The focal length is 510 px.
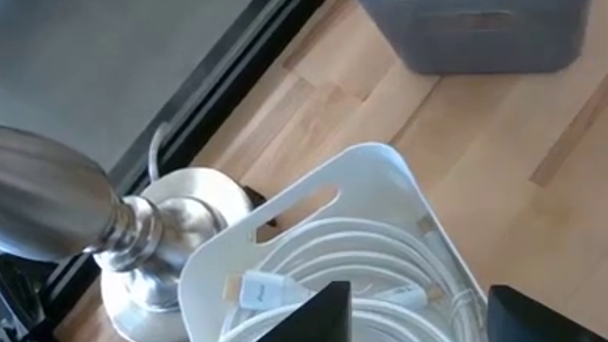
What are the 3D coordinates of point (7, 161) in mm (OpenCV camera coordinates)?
(-130, -3, 244)

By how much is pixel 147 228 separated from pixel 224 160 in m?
0.115

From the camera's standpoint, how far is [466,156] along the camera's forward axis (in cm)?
31.8

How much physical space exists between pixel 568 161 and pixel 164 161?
294mm

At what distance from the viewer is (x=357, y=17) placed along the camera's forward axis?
1.339 feet

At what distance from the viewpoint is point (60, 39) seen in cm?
228.3

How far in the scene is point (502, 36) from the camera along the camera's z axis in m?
0.293

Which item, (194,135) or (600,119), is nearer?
(600,119)

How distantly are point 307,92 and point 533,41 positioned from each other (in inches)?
6.81

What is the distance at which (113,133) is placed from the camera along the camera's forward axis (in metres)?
1.905

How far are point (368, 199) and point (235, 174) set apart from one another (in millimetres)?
145

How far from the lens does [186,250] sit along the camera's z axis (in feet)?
1.070

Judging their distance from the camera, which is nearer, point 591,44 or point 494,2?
point 494,2

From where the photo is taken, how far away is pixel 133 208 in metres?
0.308

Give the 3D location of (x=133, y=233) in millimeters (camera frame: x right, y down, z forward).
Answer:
(-96, 37, 303)

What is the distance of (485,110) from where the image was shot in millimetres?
326

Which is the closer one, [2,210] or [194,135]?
[2,210]

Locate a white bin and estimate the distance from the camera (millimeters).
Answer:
[385,189], 282 millimeters
